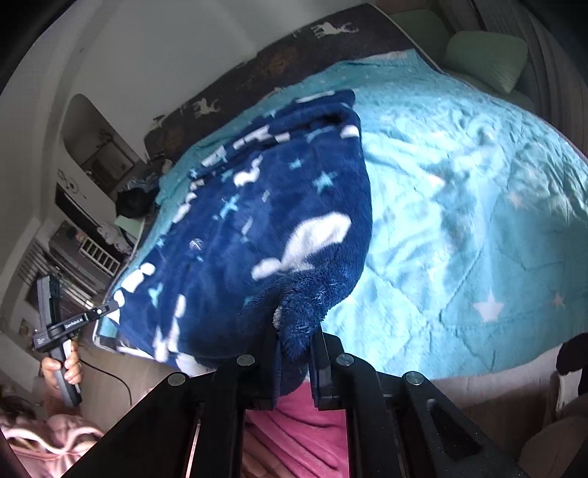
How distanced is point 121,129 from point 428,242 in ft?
7.93

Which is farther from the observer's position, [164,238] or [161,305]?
[164,238]

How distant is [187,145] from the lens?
4.143 ft

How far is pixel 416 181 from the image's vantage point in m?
0.19

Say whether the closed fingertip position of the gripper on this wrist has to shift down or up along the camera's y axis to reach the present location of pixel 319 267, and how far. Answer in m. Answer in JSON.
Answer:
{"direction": "up", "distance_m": 0.029}

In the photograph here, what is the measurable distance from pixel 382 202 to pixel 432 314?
111 mm

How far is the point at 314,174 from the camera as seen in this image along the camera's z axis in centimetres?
22.7

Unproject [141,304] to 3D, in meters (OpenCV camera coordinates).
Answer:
(-0.220, 0.069, 0.265)

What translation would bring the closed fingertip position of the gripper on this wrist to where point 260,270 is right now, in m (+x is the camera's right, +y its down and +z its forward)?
(-0.031, -0.025, 0.056)

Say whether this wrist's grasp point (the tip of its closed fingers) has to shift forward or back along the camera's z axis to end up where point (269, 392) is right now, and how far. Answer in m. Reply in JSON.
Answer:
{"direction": "back", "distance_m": 0.064}

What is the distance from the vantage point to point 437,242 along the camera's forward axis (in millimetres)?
147

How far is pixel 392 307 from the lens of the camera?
0.14 meters

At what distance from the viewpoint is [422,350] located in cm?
11.8

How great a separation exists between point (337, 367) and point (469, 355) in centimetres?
10.0

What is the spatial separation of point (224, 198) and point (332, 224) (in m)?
0.20

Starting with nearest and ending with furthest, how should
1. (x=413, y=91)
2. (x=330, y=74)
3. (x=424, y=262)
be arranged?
1. (x=424, y=262)
2. (x=413, y=91)
3. (x=330, y=74)

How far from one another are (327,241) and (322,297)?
0.155 ft

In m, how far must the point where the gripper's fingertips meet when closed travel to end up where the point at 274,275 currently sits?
0.05

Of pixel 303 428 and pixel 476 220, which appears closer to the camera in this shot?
pixel 476 220

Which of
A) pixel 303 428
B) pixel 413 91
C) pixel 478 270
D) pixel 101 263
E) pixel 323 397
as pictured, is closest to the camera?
pixel 323 397

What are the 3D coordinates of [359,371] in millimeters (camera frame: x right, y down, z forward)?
(22, 40, 70)

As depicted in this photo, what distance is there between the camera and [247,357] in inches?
3.09

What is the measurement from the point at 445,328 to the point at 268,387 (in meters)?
0.12

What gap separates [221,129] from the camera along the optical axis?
1039 millimetres

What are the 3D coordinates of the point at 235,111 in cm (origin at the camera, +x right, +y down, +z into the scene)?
(-34.2, -82.3, 107.1)

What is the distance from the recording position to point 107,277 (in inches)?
121.73

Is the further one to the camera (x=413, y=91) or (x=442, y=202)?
(x=413, y=91)
